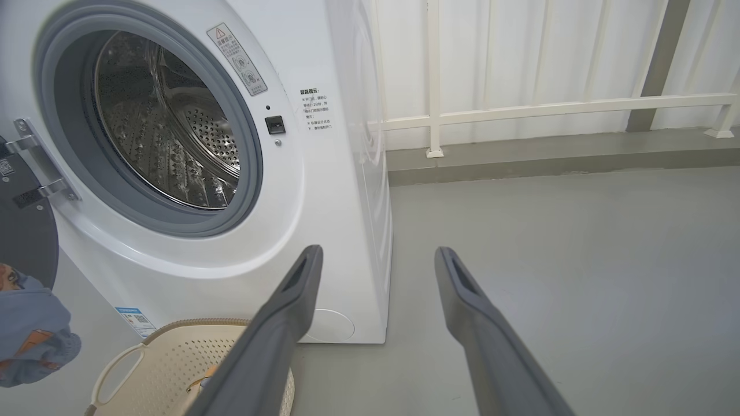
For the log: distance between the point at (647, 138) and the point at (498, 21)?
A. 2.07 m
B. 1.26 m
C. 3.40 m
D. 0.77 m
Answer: D. 0.77 m
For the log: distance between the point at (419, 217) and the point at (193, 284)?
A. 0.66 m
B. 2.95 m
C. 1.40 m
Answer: A. 0.66 m
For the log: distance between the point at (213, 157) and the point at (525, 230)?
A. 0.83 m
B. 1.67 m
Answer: A. 0.83 m
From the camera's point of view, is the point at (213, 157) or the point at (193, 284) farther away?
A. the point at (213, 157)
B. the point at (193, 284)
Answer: A. the point at (213, 157)
